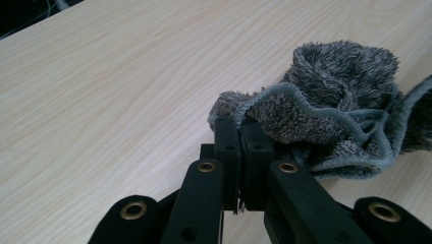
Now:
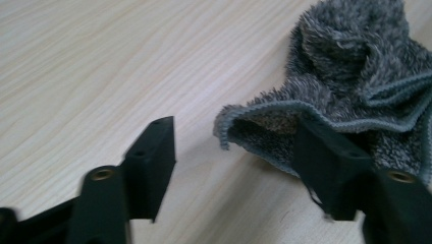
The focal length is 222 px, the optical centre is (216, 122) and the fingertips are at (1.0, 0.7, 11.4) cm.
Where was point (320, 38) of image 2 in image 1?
[308, 72]
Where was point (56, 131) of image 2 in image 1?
[70, 162]
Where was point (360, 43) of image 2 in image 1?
[340, 87]
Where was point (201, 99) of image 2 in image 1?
[202, 133]
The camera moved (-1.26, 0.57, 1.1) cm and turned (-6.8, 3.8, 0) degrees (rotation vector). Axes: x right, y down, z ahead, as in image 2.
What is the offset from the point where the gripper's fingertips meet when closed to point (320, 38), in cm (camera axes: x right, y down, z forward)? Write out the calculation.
Match in image 1: (308, 72)
Lens distortion: small
With the camera's turn undone = (308, 72) rotated by (6.8, -3.8, 0) degrees = (294, 45)
Parallax in x = 294 − 320 = -26 px
Pixels from centre = 294 − 216 = 78 px
Depth = (focal length × move right − pixels from centre × move ahead) / parallax = (222 × (-1.26) − 78 × 1.1) / (-26) = (-279.72 − 85.8) / (-26) = -365.52 / (-26) = 14.1 cm
Right of the camera = (x − centre x) × depth / focal length = (320 − 216) × 14.1 / 222 = 6.6 cm
Down from the camera = (y − centre y) × depth / focal length = (38 − 122) × 14.1 / 222 = -5.3 cm
Offset = (right, down, depth) − fingertips = (6.6, -5.3, 14.1) − (1.0, 0.7, 11.4) = (5.6, -6.0, 2.7) cm
Between the fingers? no
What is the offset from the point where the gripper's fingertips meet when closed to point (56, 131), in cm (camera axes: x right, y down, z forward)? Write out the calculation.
Match in image 1: (70, 162)
Lens distortion: small
With the camera's turn undone = (70, 162) rotated by (6.8, -3.8, 0) degrees = (50, 136)
Parallax in x = 50 − 56 = -6 px, too small to triangulate
Estimated depth ≈ 17.5 cm
Right of the camera = (x − centre x) × depth / focal length = (56 − 216) × 17.5 / 222 = -12.6 cm
Down from the camera = (y − centre y) × depth / focal length = (131 − 122) × 17.5 / 222 = 0.7 cm
Offset = (right, down, depth) − fingertips = (-12.6, 0.7, 17.5) − (1.0, 0.7, 11.4) = (-13.6, 0.0, 6.1) cm
Between the fingers? no
